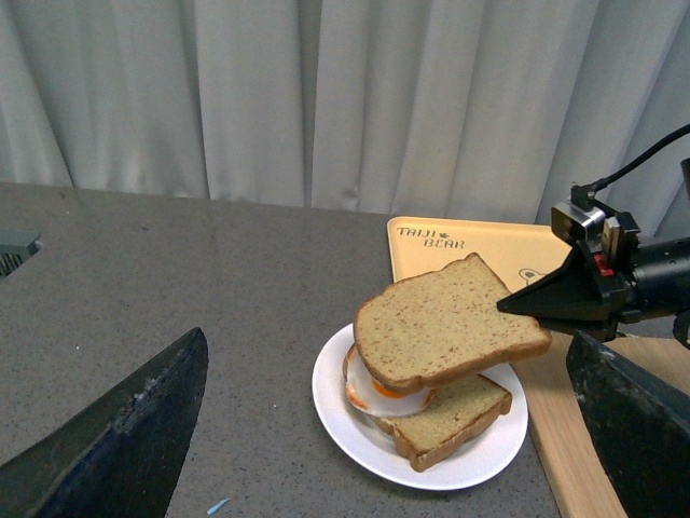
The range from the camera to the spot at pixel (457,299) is 15.0 inches.
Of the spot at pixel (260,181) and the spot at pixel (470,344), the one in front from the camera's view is the spot at pixel (470,344).
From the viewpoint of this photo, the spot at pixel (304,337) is 19.4 inches away.
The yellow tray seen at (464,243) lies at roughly 27.2 inches from the camera.
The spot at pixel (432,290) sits 15.5 inches from the camera.
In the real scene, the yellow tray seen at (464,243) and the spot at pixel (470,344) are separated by 14.6 inches, point to point.
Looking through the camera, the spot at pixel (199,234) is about 26.5 inches away.
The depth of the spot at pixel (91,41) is 25.6 inches.
